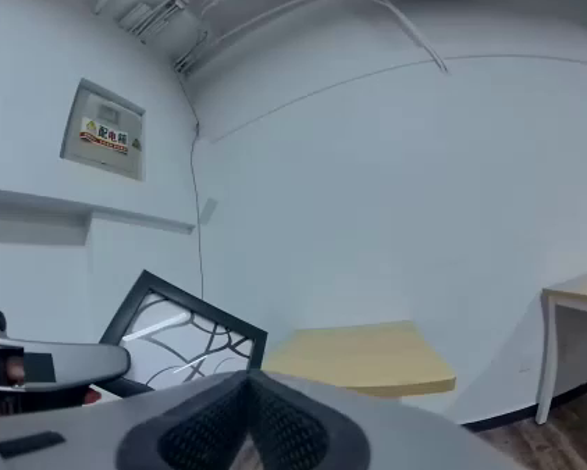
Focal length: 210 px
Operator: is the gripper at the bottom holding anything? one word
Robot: Nothing
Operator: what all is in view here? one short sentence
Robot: A dark-framed panel with curved lines, two light wood-topped tables, a wall-mounted electrical box, white walls, ceiling pipes and part of the gripper.
Operator: Please tell me the depth of the spot at pixel (187,250) as seen from the camera. In cm, please. Tell me briefly.
Robot: 121.5 cm or so.
Operator: Find the depth of the spot at pixel (219,298). In cm, please. Tell me briefly.
Robot: It's roughly 126.4 cm from the lens.
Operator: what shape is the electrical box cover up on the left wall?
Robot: Roughly rectangular
Operator: What's the straight distance from the spot at pixel (219,298) over to the table @ (359,356) (cm)? Tell me briefly.
Robot: The distance is about 96.0 cm.
